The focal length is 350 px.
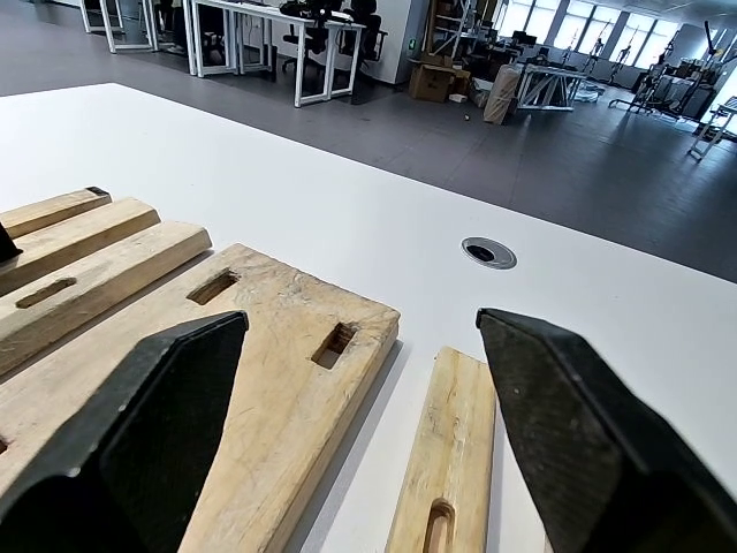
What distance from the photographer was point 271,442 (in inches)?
6.04

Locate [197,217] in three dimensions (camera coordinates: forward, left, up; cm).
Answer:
(33.1, 15.9, 7.7)

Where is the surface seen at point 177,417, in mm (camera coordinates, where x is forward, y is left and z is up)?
(67, 36, -23)

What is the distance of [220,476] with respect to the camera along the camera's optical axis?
0.458ft

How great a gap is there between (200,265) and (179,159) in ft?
0.836

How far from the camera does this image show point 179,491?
0.219 ft

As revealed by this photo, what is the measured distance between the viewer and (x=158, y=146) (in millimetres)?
435

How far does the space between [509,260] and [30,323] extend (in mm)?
378

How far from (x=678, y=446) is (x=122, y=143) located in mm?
550

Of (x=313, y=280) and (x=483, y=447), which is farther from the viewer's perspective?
(x=313, y=280)

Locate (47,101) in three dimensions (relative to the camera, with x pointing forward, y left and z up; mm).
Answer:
(495, 458, 283)

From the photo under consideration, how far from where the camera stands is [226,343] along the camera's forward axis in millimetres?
87

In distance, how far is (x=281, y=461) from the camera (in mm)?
148

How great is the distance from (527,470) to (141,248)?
0.269 meters

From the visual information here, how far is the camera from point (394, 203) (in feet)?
1.401

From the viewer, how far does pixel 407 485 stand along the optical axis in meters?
0.155

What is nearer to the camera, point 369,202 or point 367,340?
point 367,340

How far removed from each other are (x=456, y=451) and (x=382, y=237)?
9.23 inches

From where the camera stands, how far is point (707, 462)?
0.710 feet

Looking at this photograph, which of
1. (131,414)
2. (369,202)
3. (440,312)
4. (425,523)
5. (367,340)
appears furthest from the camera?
(369,202)

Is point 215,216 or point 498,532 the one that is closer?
point 498,532

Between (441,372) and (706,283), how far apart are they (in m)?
0.400

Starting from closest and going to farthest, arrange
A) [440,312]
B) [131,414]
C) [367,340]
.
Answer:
[131,414] < [367,340] < [440,312]
